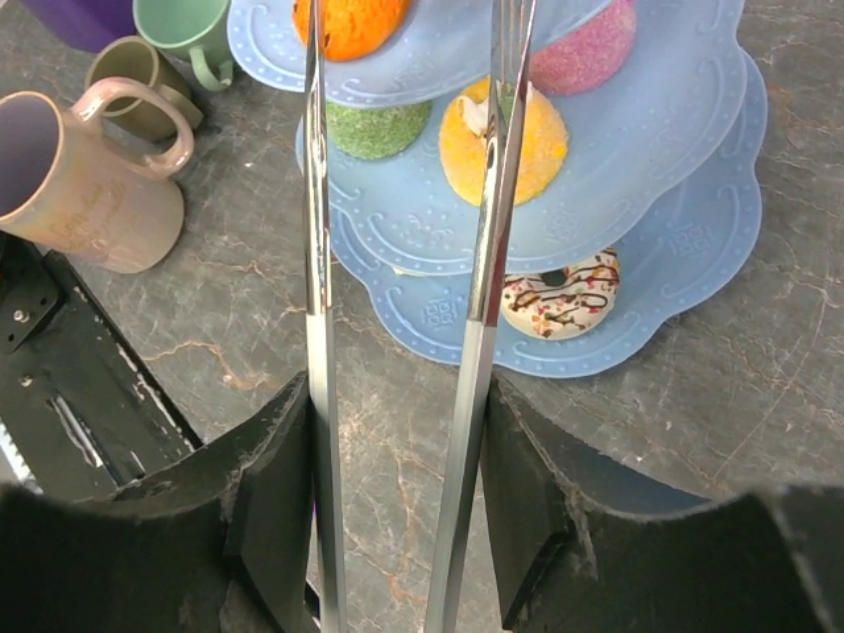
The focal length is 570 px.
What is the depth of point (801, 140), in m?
0.319
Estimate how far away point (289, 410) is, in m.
0.111
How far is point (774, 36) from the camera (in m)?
0.335
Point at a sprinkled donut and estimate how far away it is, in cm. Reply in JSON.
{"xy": [559, 302], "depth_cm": 30.1}
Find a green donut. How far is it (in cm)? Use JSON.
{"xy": [373, 135], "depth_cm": 26.5}
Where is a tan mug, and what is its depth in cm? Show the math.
Position in the image: (54, 185)
Endpoints: (50, 246), (110, 77)
Size in pixels = √((110 - 50)² + (246 - 77)²) = 179 px
Physical size ≈ 11.3 cm
Depth = focal length · physical size / size in pixels = 570 · 11.3 / 179 = 36.0 cm
